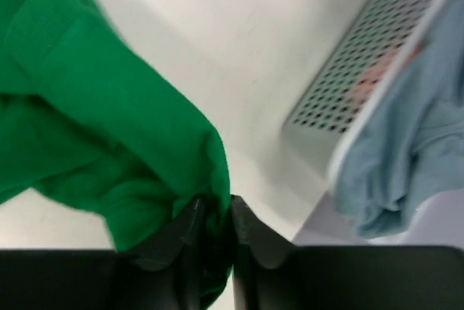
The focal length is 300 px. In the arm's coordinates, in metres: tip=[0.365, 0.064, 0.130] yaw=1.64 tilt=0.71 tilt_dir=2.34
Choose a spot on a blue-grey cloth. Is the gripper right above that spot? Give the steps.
Blue-grey cloth: at (411, 145)
Going straight down, the gripper lands at: (197, 185)
Offset right in the image: about 0.208 m
Offset up in the image: about -0.020 m (as if seen from straight overhead; perspective puts the point's pixel above the landing spot)
Image right, in the arm's axes = (cos(yaw), sin(yaw)) = (cos(1.64), sin(1.64)) = (-0.069, 0.998)
Image up, in the arm's axes = (-sin(yaw), cos(yaw)) = (-0.998, -0.069)
Move = offset right * image right + offset up * image up = 0.208 * (-0.069, 0.998) + (-0.020) * (-0.998, -0.069) = (0.006, 0.209) m
Goal = tip + move = (0.365, 0.064) + (0.006, 0.209) = (0.371, 0.273) m
Length of the move = sqrt(0.006^2 + 0.209^2) = 0.209 m
Lined up (within 0.02 m)? 0.209 >= 0.02, so no
